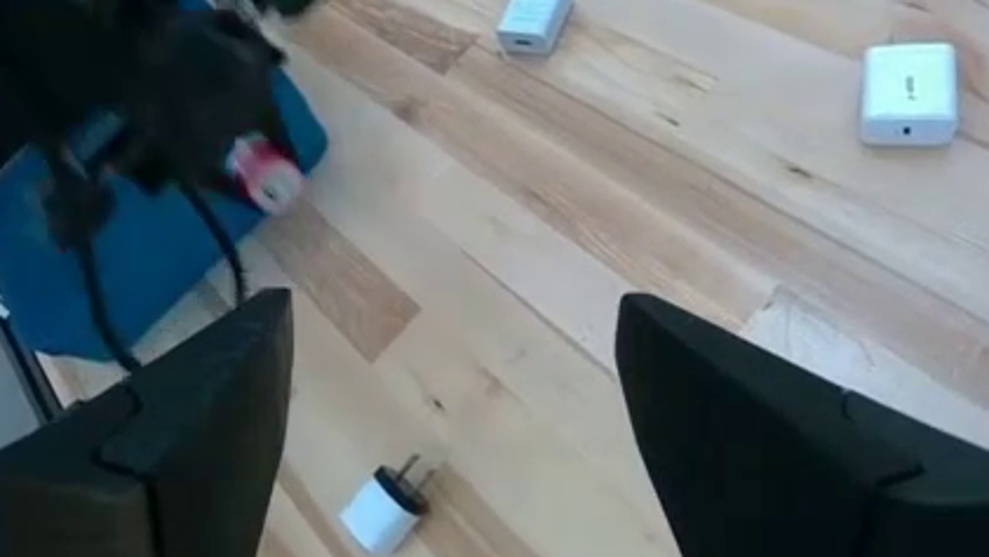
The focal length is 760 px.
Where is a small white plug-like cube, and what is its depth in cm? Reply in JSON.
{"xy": [910, 90], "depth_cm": 37.4}
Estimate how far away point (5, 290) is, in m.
0.538
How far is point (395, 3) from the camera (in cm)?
60.7
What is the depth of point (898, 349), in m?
0.349
